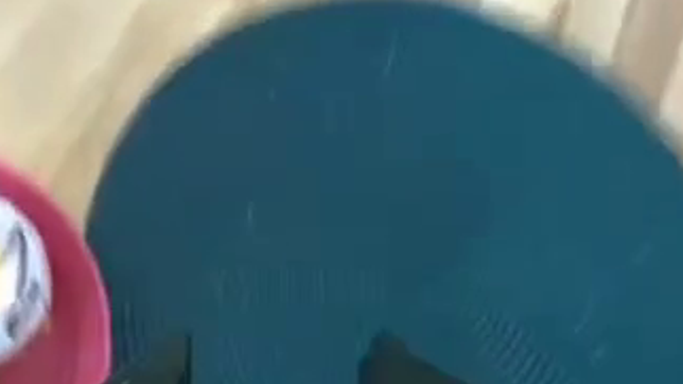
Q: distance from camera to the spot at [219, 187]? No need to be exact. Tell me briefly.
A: Somewhere near 37 centimeters.
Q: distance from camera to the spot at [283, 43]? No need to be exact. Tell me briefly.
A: Somewhere near 41 centimeters.
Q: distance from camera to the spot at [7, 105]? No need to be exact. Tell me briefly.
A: Somewhere near 35 centimeters.
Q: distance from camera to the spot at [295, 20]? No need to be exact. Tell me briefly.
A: Somewhere near 42 centimeters.
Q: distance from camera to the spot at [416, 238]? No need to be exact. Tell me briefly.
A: Somewhere near 39 centimeters.
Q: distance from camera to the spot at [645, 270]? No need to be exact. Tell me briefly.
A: Somewhere near 43 centimeters.
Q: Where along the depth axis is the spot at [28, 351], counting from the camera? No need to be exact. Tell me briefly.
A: Looks like 29 centimeters.
